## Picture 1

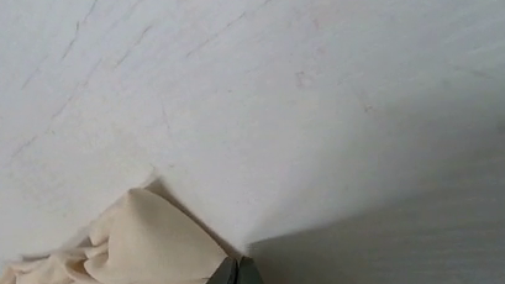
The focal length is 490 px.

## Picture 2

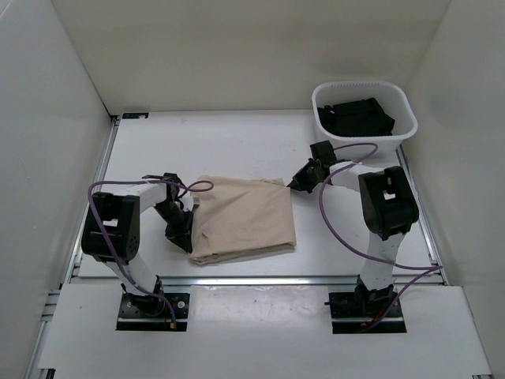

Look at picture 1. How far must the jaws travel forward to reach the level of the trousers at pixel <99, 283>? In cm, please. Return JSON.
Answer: {"result_cm": 2.4}
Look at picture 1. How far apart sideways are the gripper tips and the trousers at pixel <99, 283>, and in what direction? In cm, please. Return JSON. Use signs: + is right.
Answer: {"right_cm": -6.1}
